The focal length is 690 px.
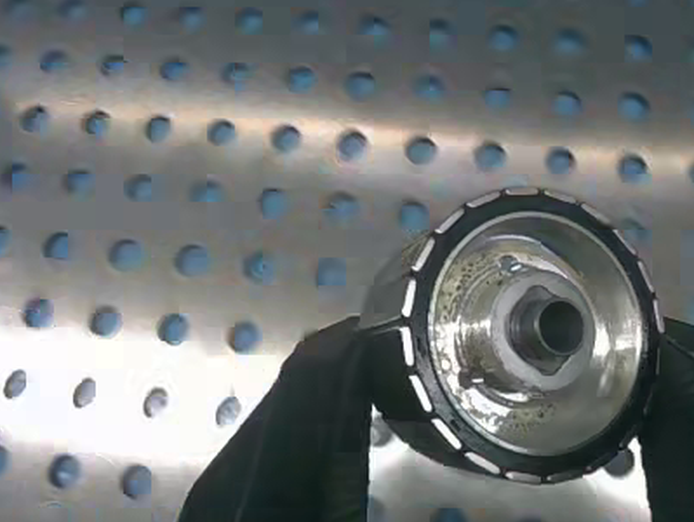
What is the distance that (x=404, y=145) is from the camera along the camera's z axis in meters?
0.174

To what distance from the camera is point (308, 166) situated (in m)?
0.174

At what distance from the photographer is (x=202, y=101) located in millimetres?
184

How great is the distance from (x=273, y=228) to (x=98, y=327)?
0.047m

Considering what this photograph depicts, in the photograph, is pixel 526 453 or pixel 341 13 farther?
pixel 341 13

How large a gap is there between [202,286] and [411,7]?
0.093 metres

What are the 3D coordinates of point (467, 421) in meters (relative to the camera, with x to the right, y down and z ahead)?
(0.014, 0.019, 0.080)

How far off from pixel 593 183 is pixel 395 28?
2.66 inches

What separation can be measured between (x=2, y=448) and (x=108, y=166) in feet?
0.230

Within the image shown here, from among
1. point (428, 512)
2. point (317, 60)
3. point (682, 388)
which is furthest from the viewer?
point (317, 60)

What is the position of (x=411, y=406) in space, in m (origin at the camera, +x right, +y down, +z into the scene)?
(0.008, 0.017, 0.082)

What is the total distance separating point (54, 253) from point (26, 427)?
41 millimetres

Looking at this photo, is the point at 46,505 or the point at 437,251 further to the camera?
the point at 46,505

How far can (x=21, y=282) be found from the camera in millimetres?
170

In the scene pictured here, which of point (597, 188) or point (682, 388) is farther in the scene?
point (597, 188)

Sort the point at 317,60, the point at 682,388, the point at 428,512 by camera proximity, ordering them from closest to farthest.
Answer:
the point at 682,388 < the point at 428,512 < the point at 317,60

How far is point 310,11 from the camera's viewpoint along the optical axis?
190 mm

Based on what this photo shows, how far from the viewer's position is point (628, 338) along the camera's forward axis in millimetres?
83

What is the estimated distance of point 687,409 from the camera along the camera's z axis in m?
0.074

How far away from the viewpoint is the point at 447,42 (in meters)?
0.182

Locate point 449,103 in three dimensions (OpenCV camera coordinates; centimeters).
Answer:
(2.7, -4.1, 17.6)

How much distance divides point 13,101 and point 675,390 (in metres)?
0.177

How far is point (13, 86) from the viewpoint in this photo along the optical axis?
190 millimetres
